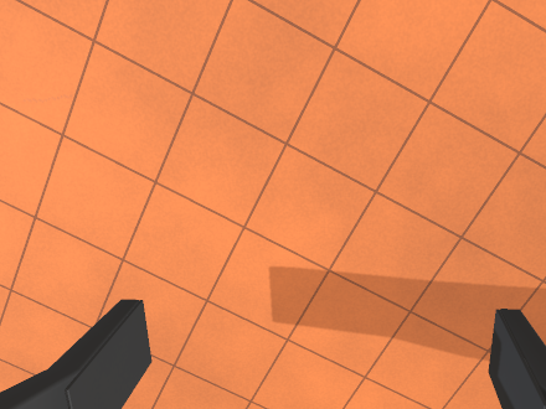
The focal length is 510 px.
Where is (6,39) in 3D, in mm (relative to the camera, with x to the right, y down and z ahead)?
(-69, -43, 145)

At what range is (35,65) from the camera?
0.146 metres

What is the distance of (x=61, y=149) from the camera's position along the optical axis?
153 millimetres

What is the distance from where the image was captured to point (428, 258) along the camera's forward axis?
0.144m

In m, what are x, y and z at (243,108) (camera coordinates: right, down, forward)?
(-0.007, -0.026, 0.140)

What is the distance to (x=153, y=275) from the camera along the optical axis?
162mm

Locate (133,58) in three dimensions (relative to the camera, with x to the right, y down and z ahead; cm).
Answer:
(-3.6, -3.8, 14.1)

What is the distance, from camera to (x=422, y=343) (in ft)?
0.504

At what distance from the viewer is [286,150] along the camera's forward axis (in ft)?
0.464

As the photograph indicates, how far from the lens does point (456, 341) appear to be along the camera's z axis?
0.151 metres

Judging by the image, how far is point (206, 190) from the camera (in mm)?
149

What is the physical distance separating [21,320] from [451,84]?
0.152 m

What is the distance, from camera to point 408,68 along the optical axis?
0.423 ft

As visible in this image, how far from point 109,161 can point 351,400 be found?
4.18 inches
